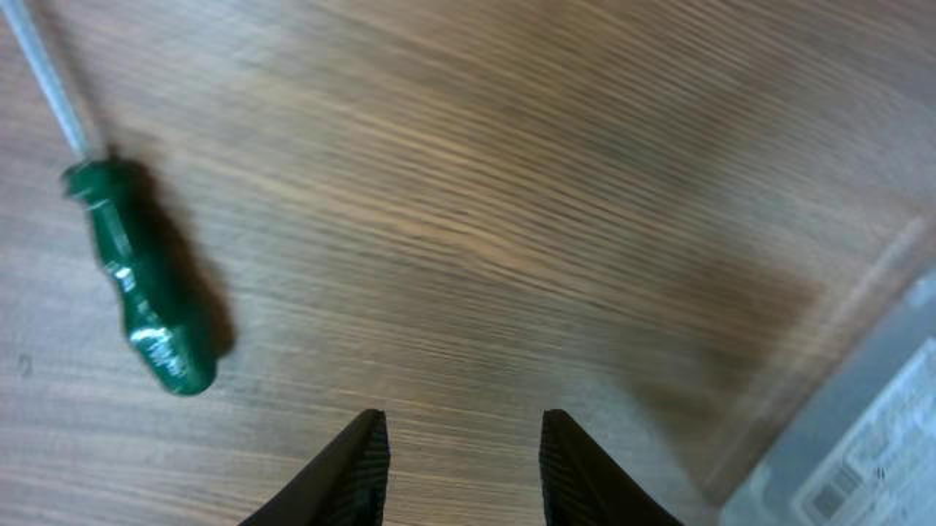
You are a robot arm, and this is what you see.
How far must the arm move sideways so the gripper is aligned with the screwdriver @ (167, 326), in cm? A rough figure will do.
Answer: 9 cm left
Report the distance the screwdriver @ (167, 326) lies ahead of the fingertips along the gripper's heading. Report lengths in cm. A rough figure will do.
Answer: 4 cm
